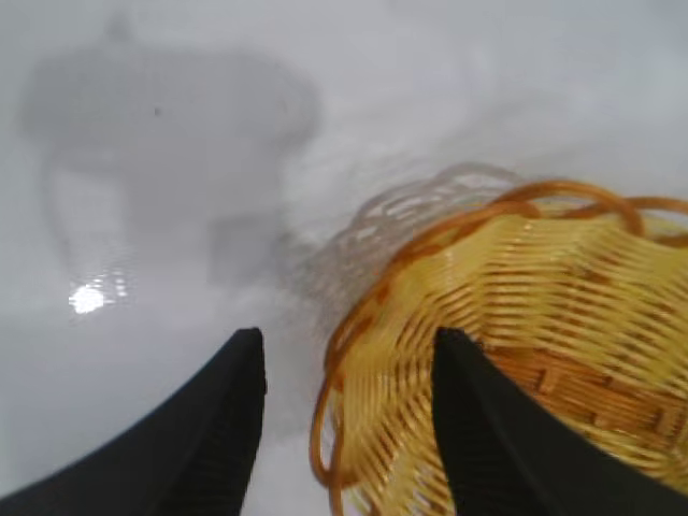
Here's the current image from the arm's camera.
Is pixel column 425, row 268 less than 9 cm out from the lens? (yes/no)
no

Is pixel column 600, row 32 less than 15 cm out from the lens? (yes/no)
no

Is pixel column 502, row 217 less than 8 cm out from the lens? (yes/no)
no

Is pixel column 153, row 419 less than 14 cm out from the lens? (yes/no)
yes

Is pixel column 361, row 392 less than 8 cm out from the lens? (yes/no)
no

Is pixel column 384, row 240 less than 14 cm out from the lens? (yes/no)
no

